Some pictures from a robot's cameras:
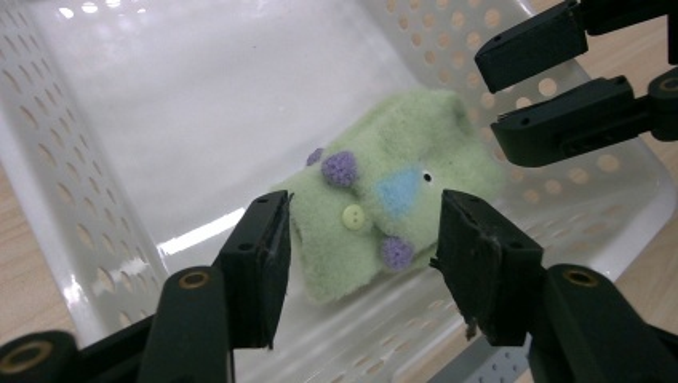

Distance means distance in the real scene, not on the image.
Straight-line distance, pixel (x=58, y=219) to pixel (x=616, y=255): 0.185 metres.
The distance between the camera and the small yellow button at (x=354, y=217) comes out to 0.155 metres.
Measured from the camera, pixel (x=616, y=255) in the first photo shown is 0.127 metres away.
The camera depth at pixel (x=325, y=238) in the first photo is 0.149 metres.
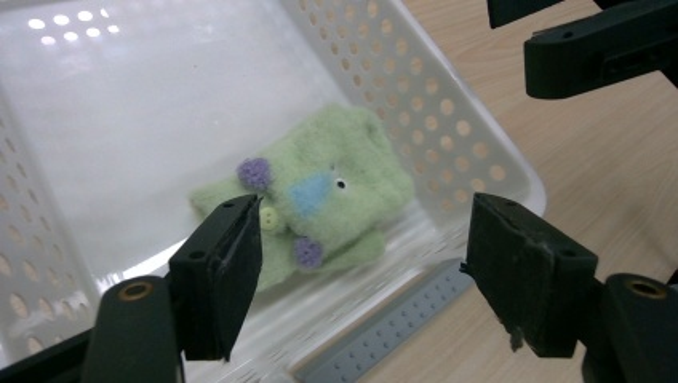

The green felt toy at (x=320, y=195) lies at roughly 0.171 metres from the camera.
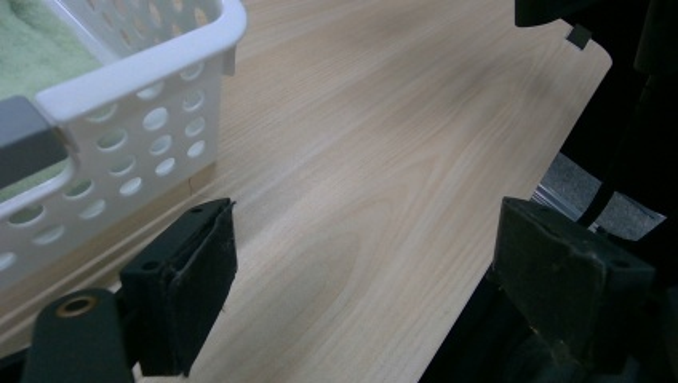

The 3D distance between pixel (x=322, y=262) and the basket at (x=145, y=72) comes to 0.107 metres.
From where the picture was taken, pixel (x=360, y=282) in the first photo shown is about 0.156 metres away.
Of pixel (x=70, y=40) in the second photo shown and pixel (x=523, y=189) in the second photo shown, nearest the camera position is pixel (x=523, y=189) in the second photo shown.
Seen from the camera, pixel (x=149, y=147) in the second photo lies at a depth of 0.205 metres.
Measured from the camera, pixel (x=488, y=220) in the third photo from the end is 0.080 metres away.
